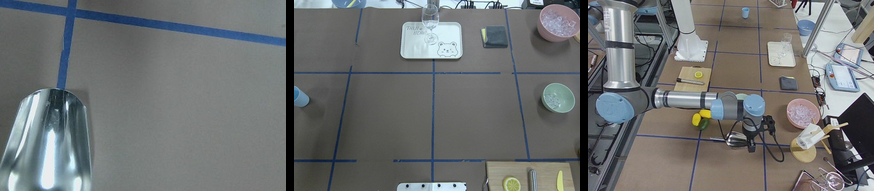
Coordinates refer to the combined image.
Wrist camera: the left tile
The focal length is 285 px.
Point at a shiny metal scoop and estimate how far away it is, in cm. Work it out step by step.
Pixel: (46, 154)
Opposite edges: (6, 145), (89, 145)
Span in the image = 89 - 6 = 83 px
Real span ≈ 8.9 cm
Distance = focal length · real span / span in the image = 285 · 8.9 / 83 = 30.6 cm
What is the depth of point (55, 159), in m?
0.300
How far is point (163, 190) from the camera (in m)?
0.340
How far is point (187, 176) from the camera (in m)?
0.342
